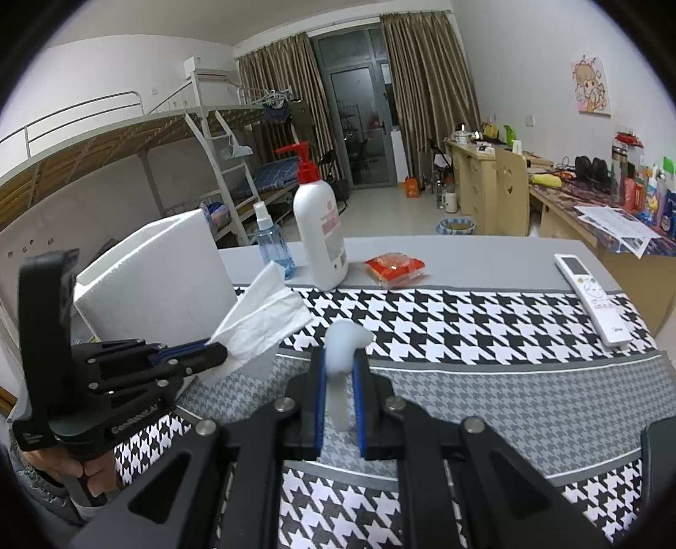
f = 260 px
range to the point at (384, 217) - 2.64 m.
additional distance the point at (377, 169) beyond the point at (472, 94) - 1.25 m.
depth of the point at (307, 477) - 0.16 m.
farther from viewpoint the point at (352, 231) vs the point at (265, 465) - The point at (352, 231).
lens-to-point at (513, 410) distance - 0.16 m.
